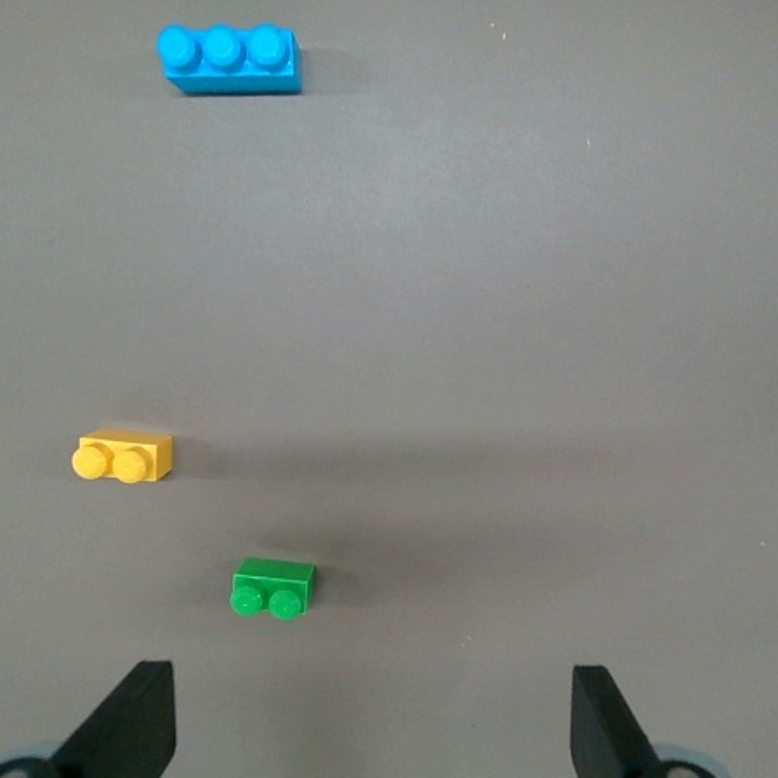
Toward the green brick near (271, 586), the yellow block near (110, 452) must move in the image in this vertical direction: down.
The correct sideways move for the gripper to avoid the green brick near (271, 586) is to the right.
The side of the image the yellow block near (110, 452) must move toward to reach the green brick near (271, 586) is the right.
